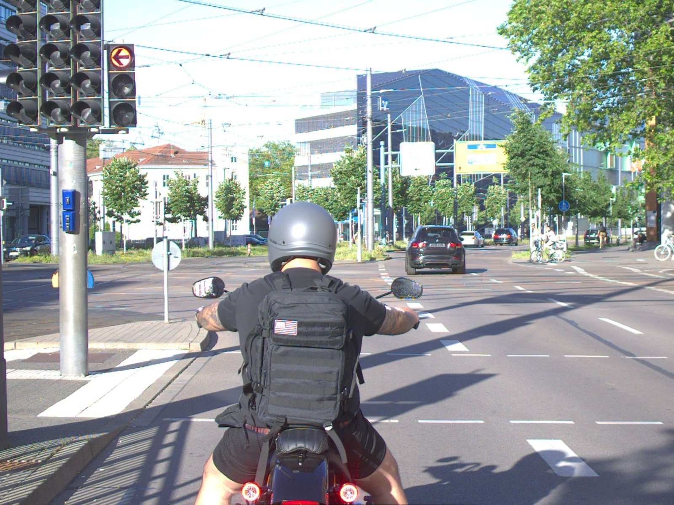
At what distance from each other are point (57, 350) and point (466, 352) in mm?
4875

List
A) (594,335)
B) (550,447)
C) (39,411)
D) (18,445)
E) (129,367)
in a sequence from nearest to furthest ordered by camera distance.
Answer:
(18,445)
(550,447)
(39,411)
(129,367)
(594,335)

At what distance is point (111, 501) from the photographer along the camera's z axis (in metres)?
8.01

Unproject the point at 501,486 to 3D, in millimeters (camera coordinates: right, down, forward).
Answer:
(982, 1393, 8639)

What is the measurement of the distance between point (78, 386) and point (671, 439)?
5.56 meters

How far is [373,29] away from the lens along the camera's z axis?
1282 inches

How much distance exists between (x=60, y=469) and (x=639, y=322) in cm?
1560

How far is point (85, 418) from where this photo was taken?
442 inches

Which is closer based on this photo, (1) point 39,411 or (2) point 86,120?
(1) point 39,411

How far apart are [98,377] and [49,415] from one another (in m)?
2.87

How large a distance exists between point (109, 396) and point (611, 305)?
53.4 ft

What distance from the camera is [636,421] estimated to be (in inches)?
456

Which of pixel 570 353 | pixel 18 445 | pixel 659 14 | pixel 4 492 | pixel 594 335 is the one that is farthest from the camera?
pixel 659 14

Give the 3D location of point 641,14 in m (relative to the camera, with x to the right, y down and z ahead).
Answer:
(12.96, -10.04, 61.29)

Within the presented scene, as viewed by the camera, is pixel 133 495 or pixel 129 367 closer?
pixel 133 495

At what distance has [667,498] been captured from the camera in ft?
27.1

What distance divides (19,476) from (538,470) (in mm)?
3217

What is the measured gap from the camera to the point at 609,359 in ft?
56.1

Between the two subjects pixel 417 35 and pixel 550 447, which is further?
pixel 417 35

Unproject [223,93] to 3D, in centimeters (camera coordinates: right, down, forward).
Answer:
(-363, -503, 4588)

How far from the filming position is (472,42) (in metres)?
31.4

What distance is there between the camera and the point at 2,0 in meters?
8.66

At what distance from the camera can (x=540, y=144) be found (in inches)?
2914
